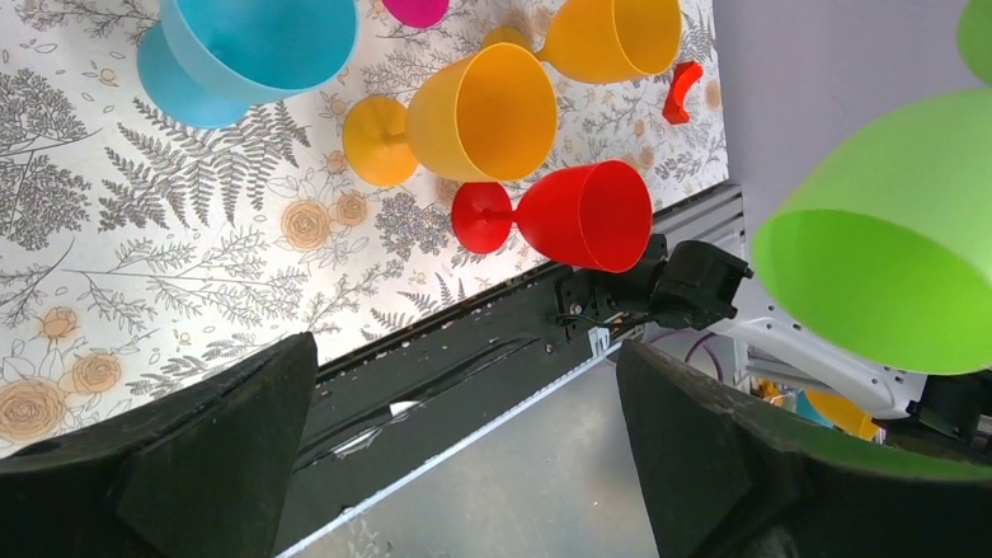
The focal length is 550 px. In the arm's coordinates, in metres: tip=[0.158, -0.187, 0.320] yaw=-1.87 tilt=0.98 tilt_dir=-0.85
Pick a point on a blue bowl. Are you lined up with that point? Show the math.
Blue bowl: pixel (249, 42)
Spot straight below the gripper: (208, 278)
Gap right in the picture ≈ 0.011 m
Gap up in the picture ≈ 0.147 m
Picture right, in the arm's axes = (cos(yaw), sin(yaw)) = (cos(-1.87), sin(-1.87)) = (-0.295, -0.956)
Picture up, in the arm's axes = (-sin(yaw), cos(yaw)) = (0.956, -0.295)
Move = gap right · picture right + gap up · picture up = 0.011 · (-0.295, -0.956) + 0.147 · (0.956, -0.295) = (0.137, -0.054) m
Target = tip + move = (0.158, -0.187) + (0.137, -0.054) = (0.295, -0.241) m
Length of the move = √(0.137² + (-0.054)²) = 0.147 m
Lined up (within 0.02 m)? 0.147 ≥ 0.02, so no
